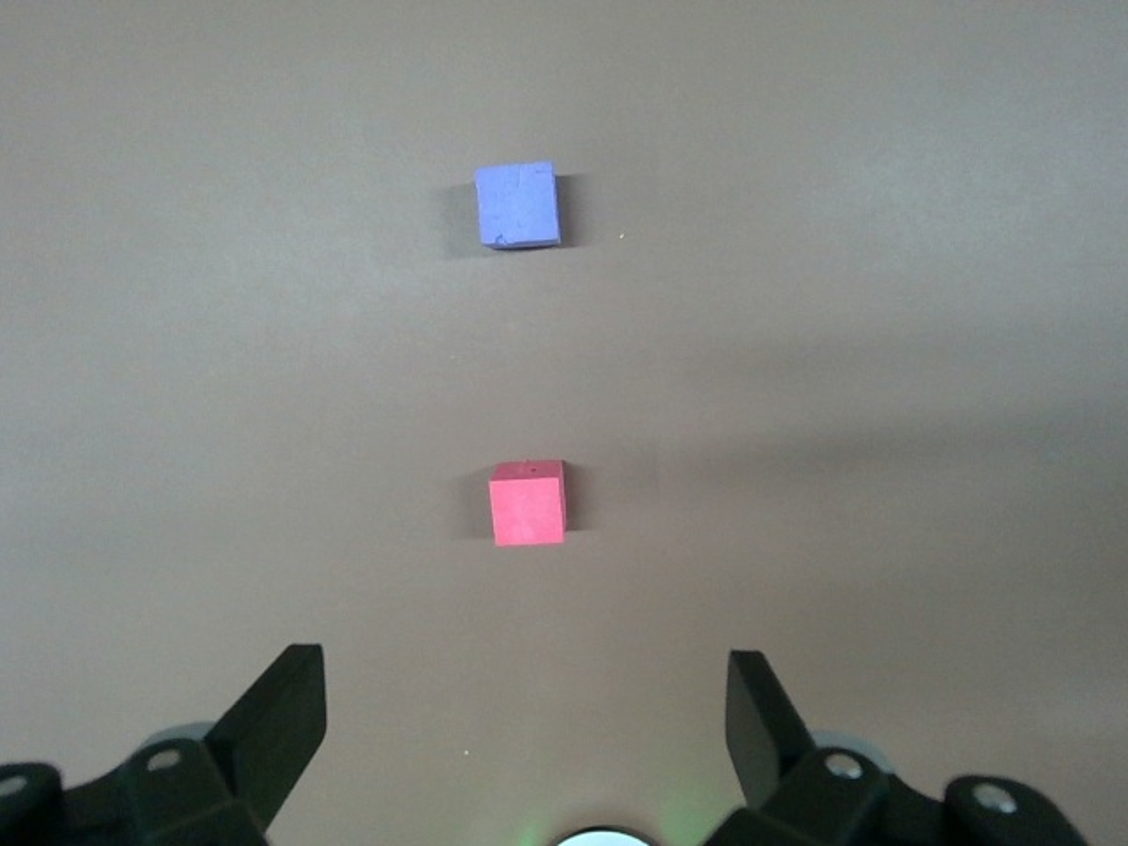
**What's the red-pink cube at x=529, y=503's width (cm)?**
Roughly 6.5 centimeters

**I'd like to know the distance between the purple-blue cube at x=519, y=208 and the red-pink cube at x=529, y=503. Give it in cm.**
Roughly 24.0 centimeters

